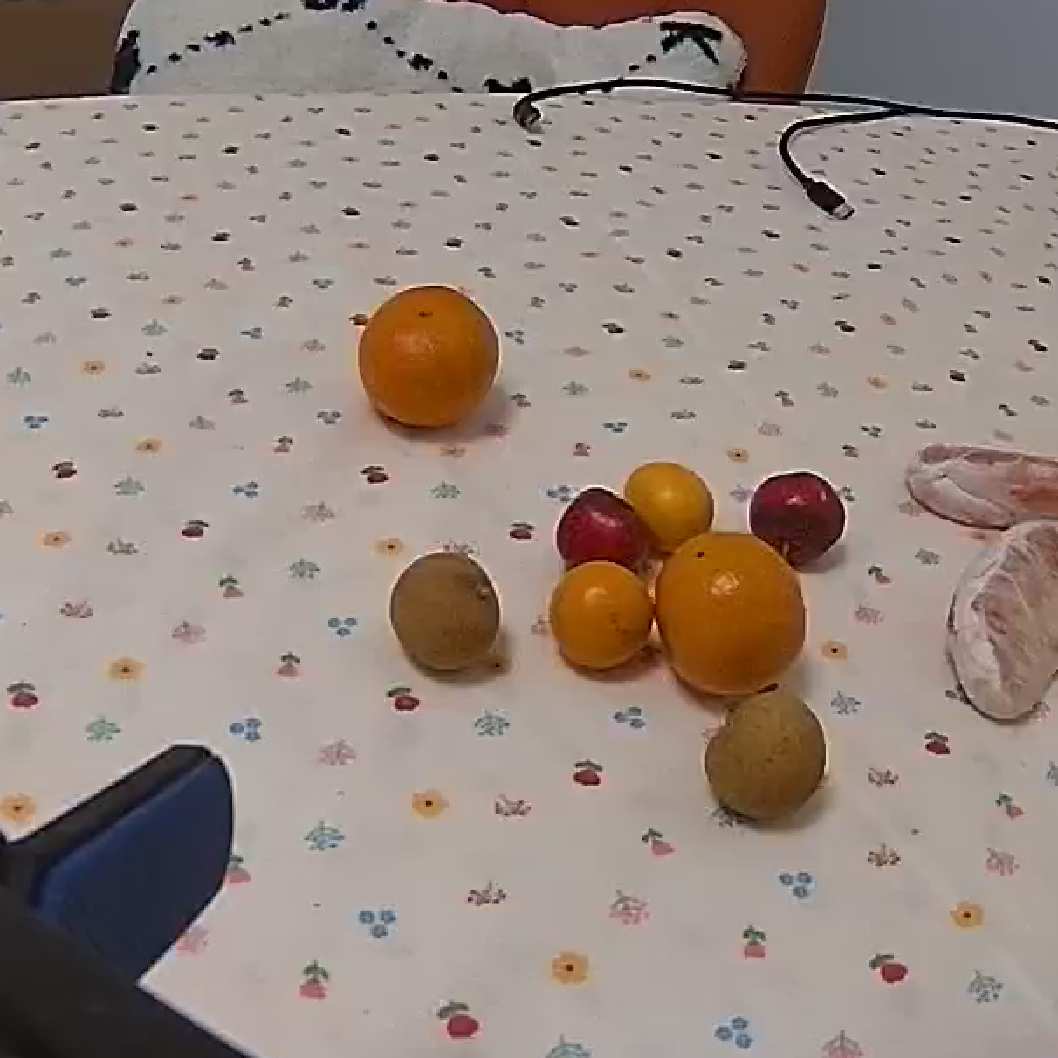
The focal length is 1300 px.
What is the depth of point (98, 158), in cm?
50.9
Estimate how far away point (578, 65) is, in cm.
95.1
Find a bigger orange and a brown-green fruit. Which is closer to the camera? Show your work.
Bigger orange: pixel (430, 351), depth ≈ 37.0 cm
Brown-green fruit: pixel (449, 620), depth ≈ 29.7 cm
Comparison: 29.7 < 37.0
Closer to the camera: brown-green fruit
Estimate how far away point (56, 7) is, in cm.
150.6
